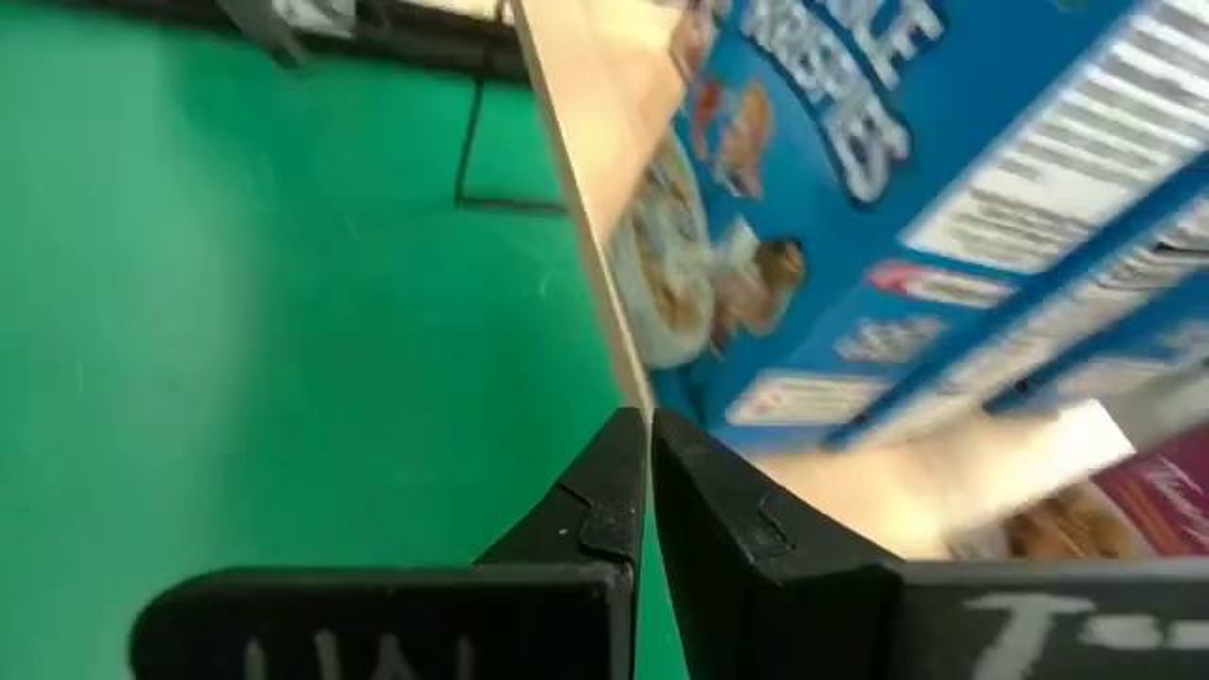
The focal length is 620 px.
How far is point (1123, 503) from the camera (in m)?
0.129
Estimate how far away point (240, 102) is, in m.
0.372
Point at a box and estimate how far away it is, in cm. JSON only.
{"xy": [900, 157], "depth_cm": 9.4}
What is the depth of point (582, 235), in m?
0.196
